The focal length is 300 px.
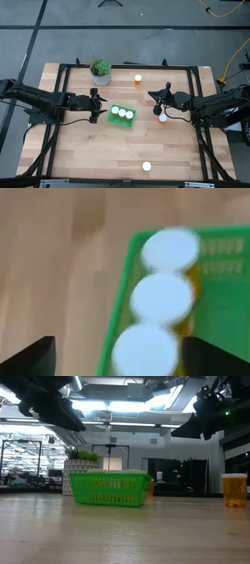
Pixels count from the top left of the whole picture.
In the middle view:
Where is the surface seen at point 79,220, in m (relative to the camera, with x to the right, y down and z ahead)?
(-0.063, -0.083, 0.410)

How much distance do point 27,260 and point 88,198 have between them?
0.410 ft

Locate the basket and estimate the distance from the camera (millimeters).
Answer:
(239, 305), 277 millimeters

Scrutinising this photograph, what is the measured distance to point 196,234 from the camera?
0.267 metres

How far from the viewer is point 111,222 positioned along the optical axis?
1.281 feet

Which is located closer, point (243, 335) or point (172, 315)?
point (172, 315)

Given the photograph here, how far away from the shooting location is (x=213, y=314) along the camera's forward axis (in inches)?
10.99

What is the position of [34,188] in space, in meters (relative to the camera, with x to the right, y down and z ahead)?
(-0.150, -0.154, 0.490)

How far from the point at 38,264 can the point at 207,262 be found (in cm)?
21.2

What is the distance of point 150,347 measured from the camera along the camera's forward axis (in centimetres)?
20.3

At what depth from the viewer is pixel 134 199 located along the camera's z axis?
0.402m

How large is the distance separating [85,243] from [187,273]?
6.86 inches

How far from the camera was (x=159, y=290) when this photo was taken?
230 millimetres

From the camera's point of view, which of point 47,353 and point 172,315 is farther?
point 172,315

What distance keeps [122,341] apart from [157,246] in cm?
8.7

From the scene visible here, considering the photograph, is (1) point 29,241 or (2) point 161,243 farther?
(1) point 29,241

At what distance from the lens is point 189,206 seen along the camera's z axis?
14.42 inches

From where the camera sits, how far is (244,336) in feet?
0.856
